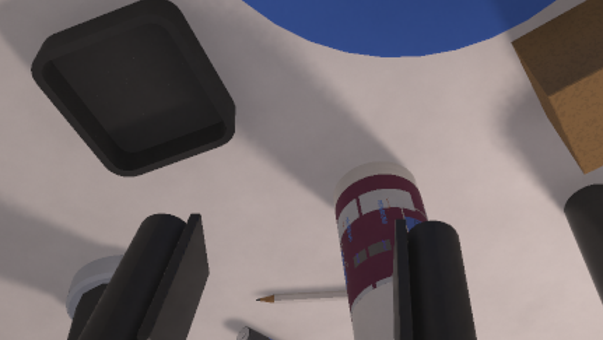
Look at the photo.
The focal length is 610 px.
> Any idea how far the tray at (x=136, y=87) is from the bottle at (x=371, y=253)?
[a] 30.1 cm
[b] 18.5 cm
[b]
> Is the tray at (x=136, y=87) more in the foreground than the pencil at (x=305, y=297)?
[a] Yes
[b] No
[a]
> How far away does the surface at (x=87, y=111) sit from the point where this was shot?
[a] 40.8 cm
[b] 85.0 cm
[c] 177.2 cm
[d] 369.3 cm
[a]
> Where along the depth axis is the bottle at (x=371, y=253), counting from the camera?
[a] 56.9 cm
[b] 81.7 cm
[c] 117.2 cm
[d] 39.7 cm
[d]
> Can you tell me whether the surface at (x=316, y=39) or the surface at (x=293, y=171) is closer to the camera?
[a] the surface at (x=293, y=171)
[b] the surface at (x=316, y=39)
[b]
> ok so the surface at (x=122, y=86) and the surface at (x=434, y=190), which one is further away from the camera in this shot
[a] the surface at (x=434, y=190)
[b] the surface at (x=122, y=86)
[a]
> depth of the surface at (x=384, y=337)
[a] 152.3 cm
[b] 17.4 cm
[c] 35.9 cm
[d] 73.9 cm
[c]
> Give me the range from the camera to the surface at (x=48, y=27).
[a] 77.5 cm
[b] 8.8 cm
[c] 18.2 cm
[d] 37.5 cm
[d]
